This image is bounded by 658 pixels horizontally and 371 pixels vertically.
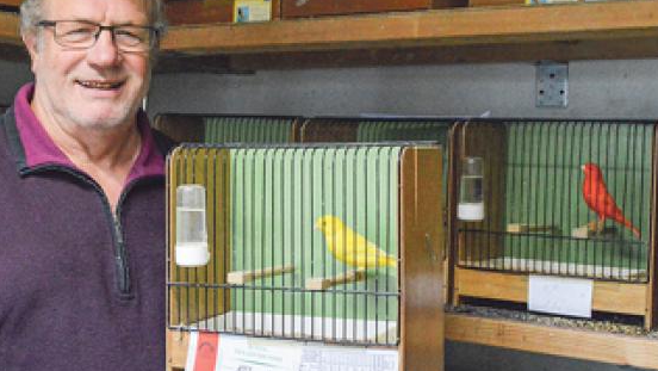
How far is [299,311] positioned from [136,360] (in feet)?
0.83

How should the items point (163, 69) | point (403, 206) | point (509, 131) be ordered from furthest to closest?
1. point (163, 69)
2. point (509, 131)
3. point (403, 206)

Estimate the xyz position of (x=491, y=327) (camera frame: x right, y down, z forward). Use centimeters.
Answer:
(27, 23, 178)

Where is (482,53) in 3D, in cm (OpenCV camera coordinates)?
(32, -27, 220)

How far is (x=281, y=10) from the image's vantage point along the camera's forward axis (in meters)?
2.10

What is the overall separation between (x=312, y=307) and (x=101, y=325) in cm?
30

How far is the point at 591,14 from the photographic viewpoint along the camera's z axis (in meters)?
1.73

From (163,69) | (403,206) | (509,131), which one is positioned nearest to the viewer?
(403,206)

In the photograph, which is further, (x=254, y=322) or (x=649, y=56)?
(x=649, y=56)

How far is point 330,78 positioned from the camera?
249 centimetres

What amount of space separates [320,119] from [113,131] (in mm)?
755

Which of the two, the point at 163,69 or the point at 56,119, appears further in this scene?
the point at 163,69

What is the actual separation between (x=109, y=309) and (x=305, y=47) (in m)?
0.85

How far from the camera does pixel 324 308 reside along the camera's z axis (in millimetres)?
1453

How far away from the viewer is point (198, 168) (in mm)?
1395

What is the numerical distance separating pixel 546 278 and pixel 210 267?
2.10ft

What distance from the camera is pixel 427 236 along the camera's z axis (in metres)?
1.39

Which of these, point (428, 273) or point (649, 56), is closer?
point (428, 273)

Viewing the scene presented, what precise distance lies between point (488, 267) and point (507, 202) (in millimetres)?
146

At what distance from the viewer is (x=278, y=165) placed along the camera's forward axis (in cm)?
146

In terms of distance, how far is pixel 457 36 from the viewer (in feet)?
6.09

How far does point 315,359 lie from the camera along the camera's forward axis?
4.23 feet

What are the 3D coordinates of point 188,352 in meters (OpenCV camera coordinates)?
(-0.18, 0.21, 1.33)
